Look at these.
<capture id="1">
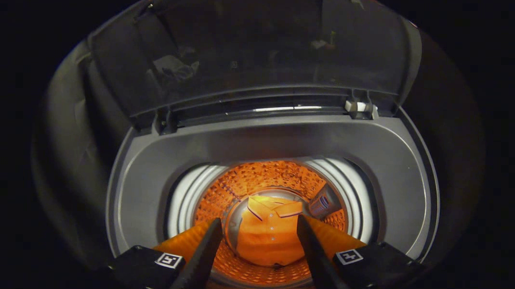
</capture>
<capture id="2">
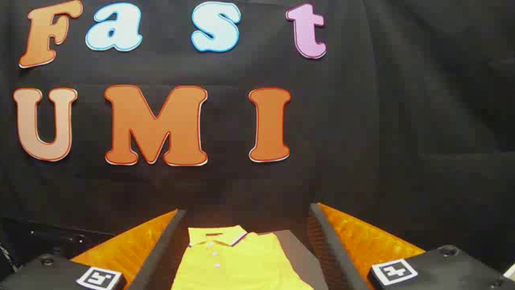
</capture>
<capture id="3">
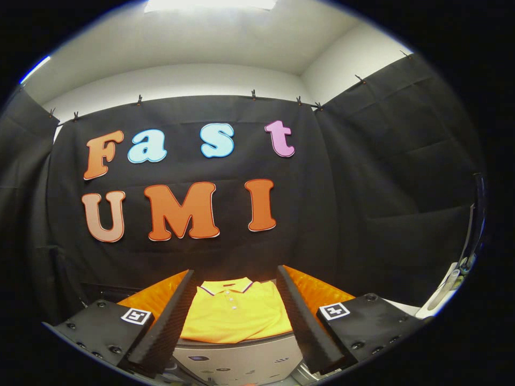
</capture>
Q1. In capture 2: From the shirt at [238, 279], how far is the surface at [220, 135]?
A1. approx. 66.8cm

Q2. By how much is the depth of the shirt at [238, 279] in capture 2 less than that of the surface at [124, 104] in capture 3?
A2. 55.3cm

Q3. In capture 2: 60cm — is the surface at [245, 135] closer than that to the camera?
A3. no

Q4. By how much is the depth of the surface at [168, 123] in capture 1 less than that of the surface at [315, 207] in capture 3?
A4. 98.4cm

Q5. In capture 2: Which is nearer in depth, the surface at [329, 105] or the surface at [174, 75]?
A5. the surface at [174, 75]

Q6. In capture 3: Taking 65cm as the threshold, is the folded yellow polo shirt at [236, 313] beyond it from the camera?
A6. no

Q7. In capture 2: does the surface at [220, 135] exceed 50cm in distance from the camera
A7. yes

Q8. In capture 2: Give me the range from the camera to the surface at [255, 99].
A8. approx. 105.0cm

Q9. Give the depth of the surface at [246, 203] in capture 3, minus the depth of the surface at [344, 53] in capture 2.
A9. -19.2cm

